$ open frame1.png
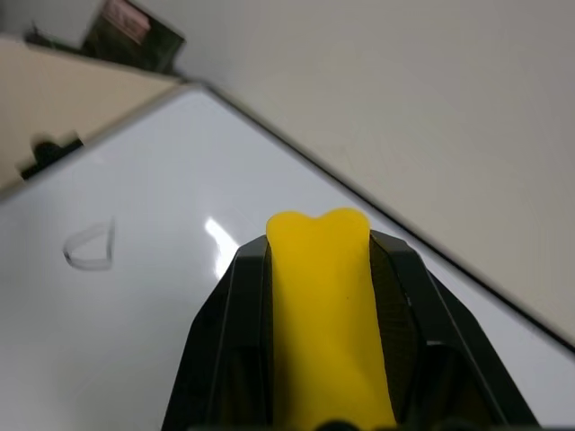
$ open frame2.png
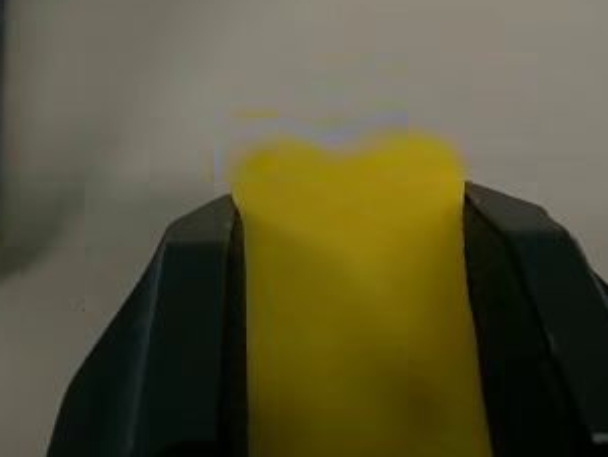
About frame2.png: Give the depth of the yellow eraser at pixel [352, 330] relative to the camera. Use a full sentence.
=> Relative to the camera, the yellow eraser at pixel [352, 330] sits at a depth of 9 cm.
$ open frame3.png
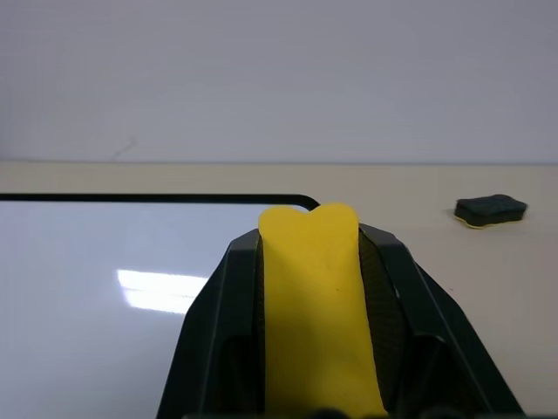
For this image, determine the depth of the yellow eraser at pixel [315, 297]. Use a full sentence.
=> The estimated depth of the yellow eraser at pixel [315, 297] from the camera is 9 cm.
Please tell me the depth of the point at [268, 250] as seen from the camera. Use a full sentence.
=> In this image, the depth of the point at [268, 250] is roughly 9 cm.
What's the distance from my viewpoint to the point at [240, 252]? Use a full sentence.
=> The point at [240, 252] lies at roughly 8 cm from the camera.
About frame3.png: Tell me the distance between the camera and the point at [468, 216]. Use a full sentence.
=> The distance from the camera to the point at [468, 216] comes out to 25 cm.
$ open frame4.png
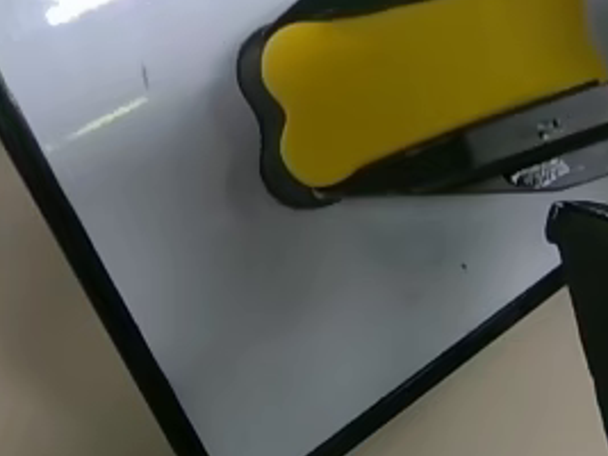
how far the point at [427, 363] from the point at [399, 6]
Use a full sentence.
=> Taking depth into account, the point at [427, 363] and the point at [399, 6] are 7 cm apart.
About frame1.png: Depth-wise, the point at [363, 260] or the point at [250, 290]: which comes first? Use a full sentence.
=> Between the point at [250, 290] and the point at [363, 260], the nearer to the camera turns out to be the point at [250, 290].
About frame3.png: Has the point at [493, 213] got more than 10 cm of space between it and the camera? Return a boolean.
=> true
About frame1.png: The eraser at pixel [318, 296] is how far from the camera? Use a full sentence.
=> Seen from the camera, the eraser at pixel [318, 296] lies at a depth of 9 cm.
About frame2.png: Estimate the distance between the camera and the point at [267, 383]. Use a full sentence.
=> The distance between the lens and the point at [267, 383] is 9 cm.
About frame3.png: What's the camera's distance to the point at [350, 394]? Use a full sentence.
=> Looking through the camera, the point at [350, 394] is about 8 cm away.
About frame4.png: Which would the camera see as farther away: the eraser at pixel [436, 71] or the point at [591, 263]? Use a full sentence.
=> Of the two, the eraser at pixel [436, 71] and the point at [591, 263], the farther is the eraser at pixel [436, 71].
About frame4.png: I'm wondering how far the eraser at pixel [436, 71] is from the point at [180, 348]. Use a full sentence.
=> The estimated distance from the eraser at pixel [436, 71] to the point at [180, 348] is 6 cm.
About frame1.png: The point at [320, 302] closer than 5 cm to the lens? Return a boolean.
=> false
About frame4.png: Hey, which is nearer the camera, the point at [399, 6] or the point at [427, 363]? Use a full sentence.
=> Of the point at [427, 363] and the point at [399, 6], the one nearer the lens is the point at [399, 6].
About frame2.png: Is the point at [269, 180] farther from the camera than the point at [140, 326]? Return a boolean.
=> true
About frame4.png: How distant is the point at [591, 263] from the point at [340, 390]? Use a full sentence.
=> The Euclidean distance from the point at [340, 390] to the point at [591, 263] measures 8 cm.
